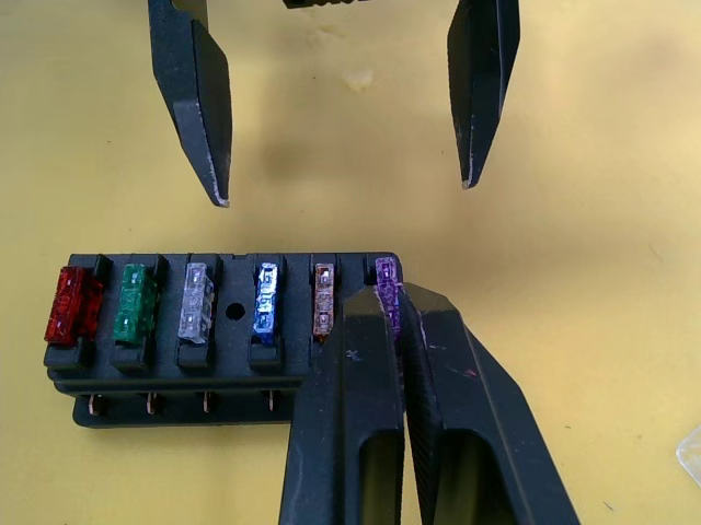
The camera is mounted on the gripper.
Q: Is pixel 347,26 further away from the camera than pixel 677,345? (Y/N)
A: Y
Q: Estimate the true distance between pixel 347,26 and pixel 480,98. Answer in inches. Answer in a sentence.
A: Taking depth into account, pixel 347,26 and pixel 480,98 are 3.9 inches apart.
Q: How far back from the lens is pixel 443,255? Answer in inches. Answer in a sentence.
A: The depth of pixel 443,255 is 5.7 inches.
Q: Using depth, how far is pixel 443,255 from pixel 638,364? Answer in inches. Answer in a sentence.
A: The segment joining pixel 443,255 and pixel 638,364 has a length of 2.7 inches.
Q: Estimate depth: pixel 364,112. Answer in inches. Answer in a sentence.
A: The distance between the lens and pixel 364,112 is 6.7 inches.
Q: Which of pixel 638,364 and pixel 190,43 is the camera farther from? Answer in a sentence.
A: Given pixel 638,364 and pixel 190,43, the farther one from the lens is pixel 638,364.
